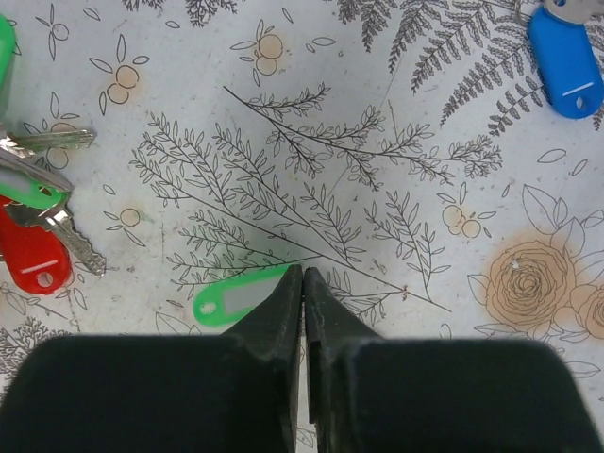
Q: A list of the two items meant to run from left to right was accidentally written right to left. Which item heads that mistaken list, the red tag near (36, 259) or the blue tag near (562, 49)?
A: the blue tag
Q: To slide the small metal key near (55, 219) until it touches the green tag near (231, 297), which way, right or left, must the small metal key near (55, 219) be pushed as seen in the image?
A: right
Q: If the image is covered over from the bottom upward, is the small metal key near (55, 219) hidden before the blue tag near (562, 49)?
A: yes
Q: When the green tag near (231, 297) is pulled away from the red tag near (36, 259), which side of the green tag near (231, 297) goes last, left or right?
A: left
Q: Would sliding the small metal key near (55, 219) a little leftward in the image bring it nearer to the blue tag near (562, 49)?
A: no
